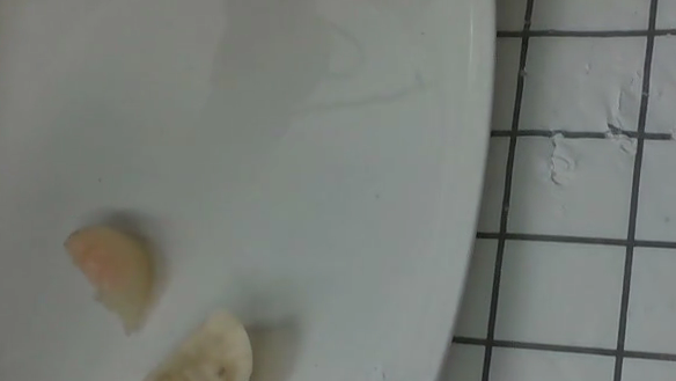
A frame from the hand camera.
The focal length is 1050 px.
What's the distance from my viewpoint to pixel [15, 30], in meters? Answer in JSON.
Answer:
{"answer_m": 0.487}
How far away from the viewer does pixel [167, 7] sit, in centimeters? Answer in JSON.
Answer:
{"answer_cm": 46.5}
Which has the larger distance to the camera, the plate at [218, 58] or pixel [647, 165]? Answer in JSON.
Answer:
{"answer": "plate at [218, 58]"}
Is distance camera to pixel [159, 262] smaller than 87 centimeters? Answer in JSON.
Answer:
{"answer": true}
